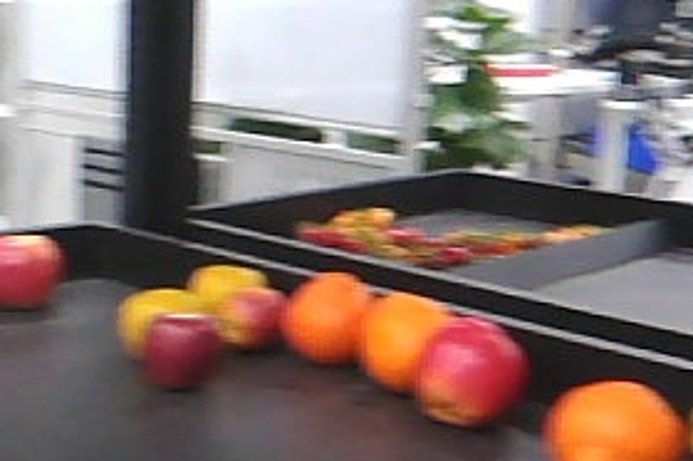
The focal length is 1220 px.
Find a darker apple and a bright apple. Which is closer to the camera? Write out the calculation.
Darker apple: pixel (21, 268), depth ≈ 136.1 cm
Bright apple: pixel (471, 382), depth ≈ 103.2 cm
Compare the depths: 103.2 < 136.1
Closer to the camera: bright apple
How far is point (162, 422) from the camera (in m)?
1.052
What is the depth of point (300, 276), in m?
1.335
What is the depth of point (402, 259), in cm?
164.2
